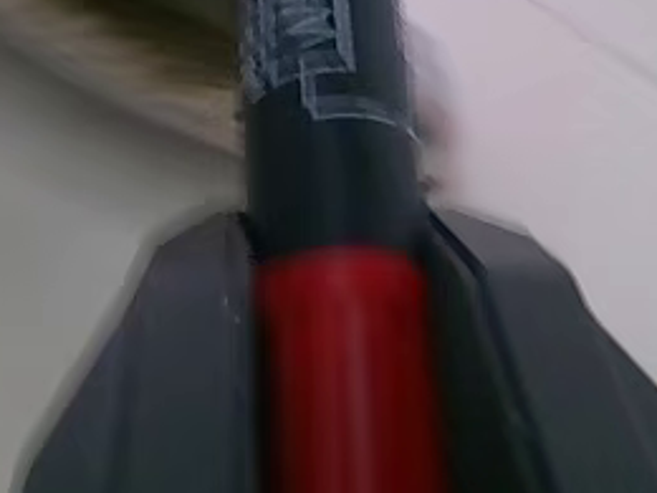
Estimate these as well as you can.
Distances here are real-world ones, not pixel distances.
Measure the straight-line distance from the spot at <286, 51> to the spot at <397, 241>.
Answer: 0.9 inches
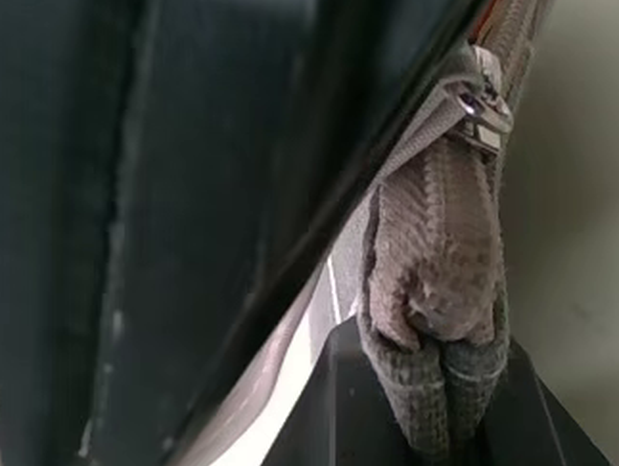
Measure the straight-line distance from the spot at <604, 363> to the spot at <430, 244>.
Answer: 2.7 inches
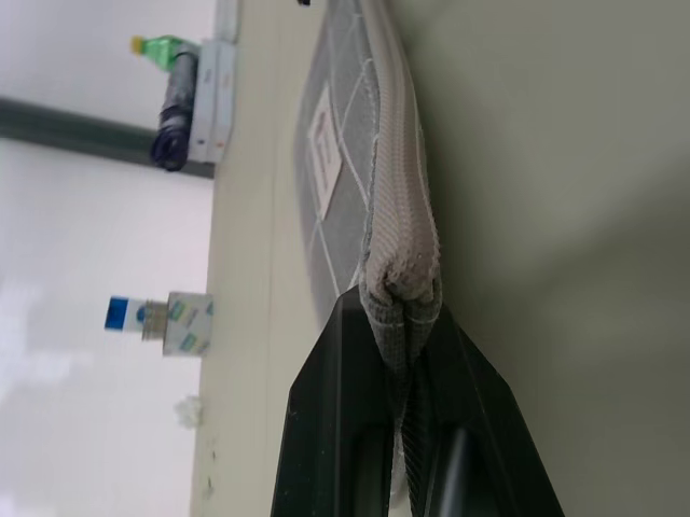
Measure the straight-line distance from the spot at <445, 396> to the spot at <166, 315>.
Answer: 22.3 inches
